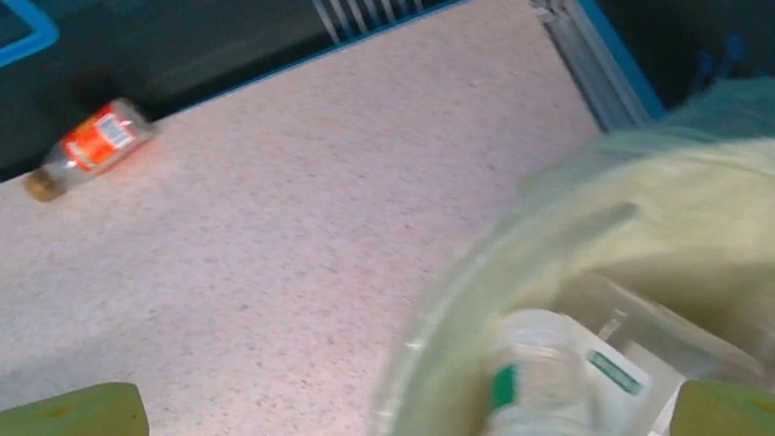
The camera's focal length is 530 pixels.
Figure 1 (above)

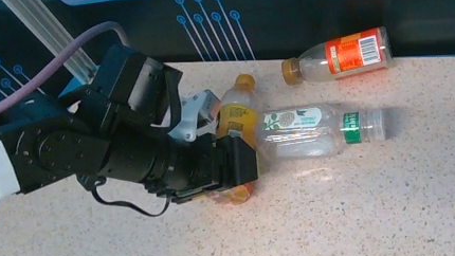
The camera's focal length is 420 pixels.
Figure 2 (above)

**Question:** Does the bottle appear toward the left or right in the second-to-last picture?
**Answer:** left

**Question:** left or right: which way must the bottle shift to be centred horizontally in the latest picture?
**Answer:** left

